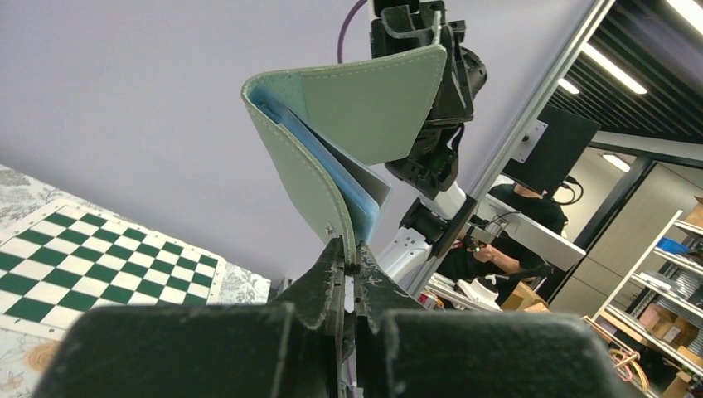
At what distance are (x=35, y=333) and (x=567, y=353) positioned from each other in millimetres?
575

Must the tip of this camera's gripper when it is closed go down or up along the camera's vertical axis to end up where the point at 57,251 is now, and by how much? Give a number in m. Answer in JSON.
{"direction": "down", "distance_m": 0.058}

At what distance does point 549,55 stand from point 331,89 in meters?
0.840

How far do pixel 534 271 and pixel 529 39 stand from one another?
983 mm

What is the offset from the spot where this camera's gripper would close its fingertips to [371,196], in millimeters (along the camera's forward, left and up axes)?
(-16, -9, 21)

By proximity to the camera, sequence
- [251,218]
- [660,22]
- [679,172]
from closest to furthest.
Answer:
[251,218] < [660,22] < [679,172]

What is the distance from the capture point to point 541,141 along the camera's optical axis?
0.919 metres

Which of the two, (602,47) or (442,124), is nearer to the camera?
(442,124)

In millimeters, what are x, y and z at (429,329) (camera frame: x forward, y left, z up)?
(33, -7, -12)

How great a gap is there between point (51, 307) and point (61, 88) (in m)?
0.459

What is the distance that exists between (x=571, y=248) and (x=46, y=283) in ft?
3.641

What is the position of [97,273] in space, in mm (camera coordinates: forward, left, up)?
(556, 403, -111)

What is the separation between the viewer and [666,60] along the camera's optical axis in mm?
2771

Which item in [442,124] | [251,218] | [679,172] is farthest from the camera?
[679,172]

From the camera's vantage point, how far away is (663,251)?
359.2 cm

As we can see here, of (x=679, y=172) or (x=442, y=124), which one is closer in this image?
(x=442, y=124)

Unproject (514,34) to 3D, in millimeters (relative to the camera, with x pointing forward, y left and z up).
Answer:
(767, -350, 366)

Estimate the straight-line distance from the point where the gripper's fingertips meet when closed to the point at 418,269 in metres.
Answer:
0.782

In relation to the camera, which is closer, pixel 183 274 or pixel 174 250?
pixel 183 274

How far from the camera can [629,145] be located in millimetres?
4212

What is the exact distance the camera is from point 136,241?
0.680 metres

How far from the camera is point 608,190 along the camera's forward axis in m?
4.215

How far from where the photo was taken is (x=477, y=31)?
2.479 feet

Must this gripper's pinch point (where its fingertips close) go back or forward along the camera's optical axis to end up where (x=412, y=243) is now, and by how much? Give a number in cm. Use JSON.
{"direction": "forward", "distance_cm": 45.1}

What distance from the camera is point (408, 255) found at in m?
0.586

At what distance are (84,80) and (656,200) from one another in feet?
17.086

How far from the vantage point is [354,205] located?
0.125m
